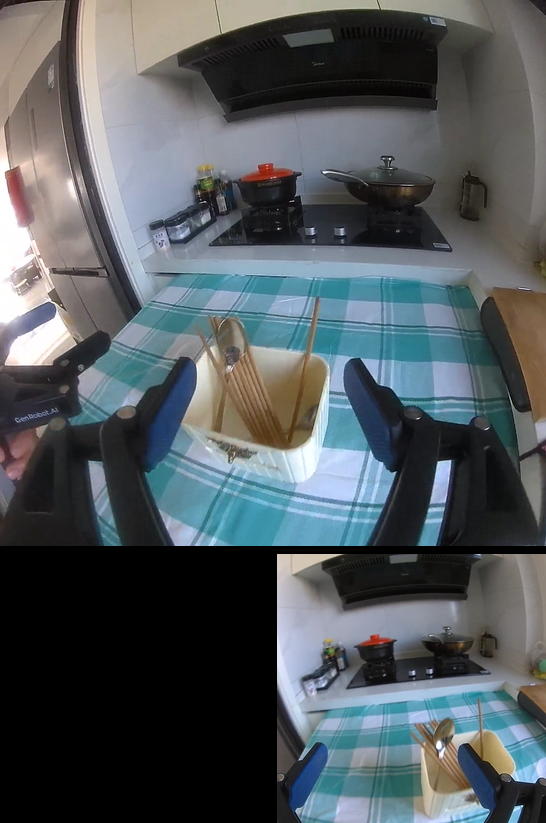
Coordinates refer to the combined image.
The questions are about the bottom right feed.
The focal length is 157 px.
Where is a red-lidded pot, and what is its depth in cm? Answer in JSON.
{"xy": [376, 648], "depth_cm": 79.6}
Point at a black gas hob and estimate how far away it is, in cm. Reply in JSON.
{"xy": [418, 673], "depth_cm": 78.9}
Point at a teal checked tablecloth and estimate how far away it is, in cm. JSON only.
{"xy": [373, 785], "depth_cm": 34.1}
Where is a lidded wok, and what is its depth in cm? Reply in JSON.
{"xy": [447, 642], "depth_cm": 70.7}
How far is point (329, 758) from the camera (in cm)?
43.5
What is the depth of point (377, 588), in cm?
80.0
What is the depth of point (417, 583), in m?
0.78
